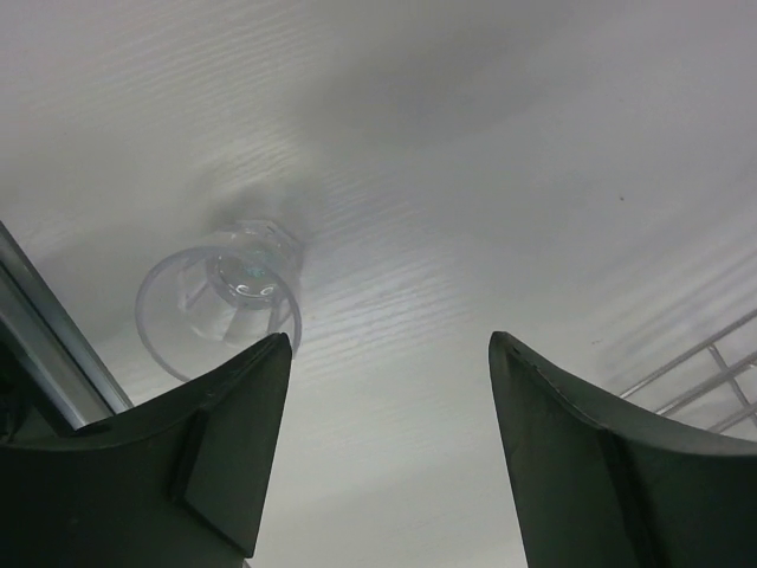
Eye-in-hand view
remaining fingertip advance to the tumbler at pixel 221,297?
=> Roughly 77 mm.
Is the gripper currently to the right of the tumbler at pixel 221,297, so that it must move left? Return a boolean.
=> true
